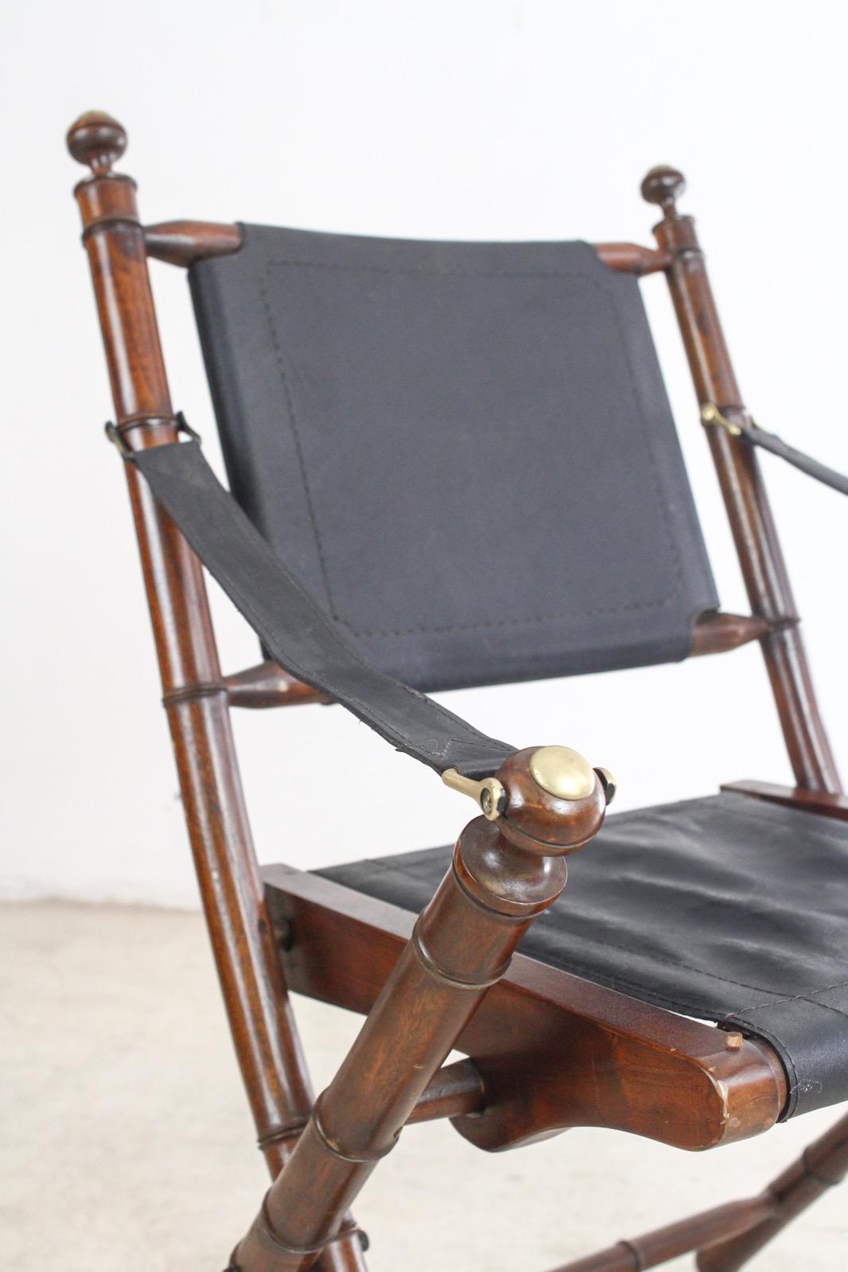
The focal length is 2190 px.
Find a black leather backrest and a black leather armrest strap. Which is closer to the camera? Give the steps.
Black leather backrest: at (459, 451), depth ≈ 158.5 cm
Black leather armrest strap: at (302, 620), depth ≈ 123.3 cm
Depths: 123.3 < 158.5
Answer: black leather armrest strap
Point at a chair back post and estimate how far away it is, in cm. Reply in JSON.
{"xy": [744, 489], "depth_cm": 168.9}
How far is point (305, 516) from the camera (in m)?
1.500
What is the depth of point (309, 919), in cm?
135.0
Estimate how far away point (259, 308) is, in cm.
152.8
